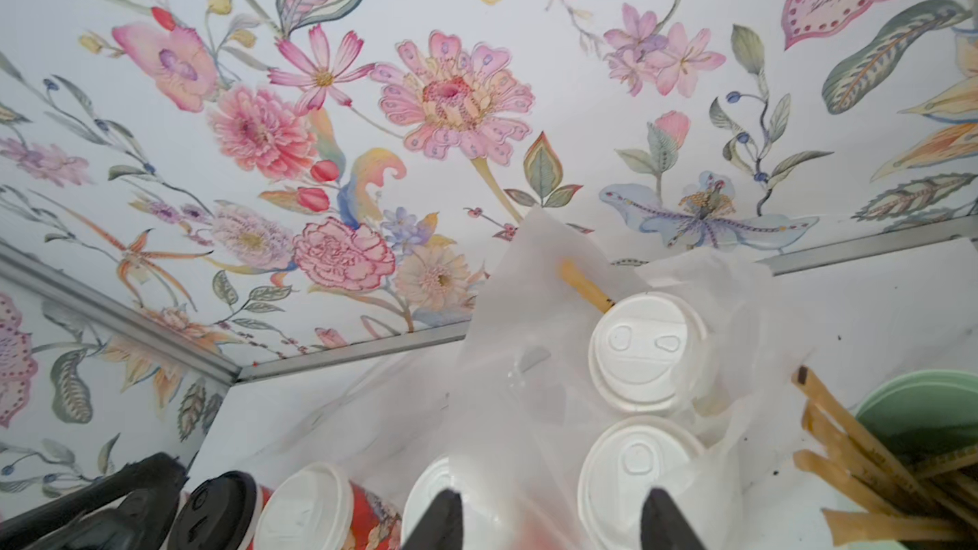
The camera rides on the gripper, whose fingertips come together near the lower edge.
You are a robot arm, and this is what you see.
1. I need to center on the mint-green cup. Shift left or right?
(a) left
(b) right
b
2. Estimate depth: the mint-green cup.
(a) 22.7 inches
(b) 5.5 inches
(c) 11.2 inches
c
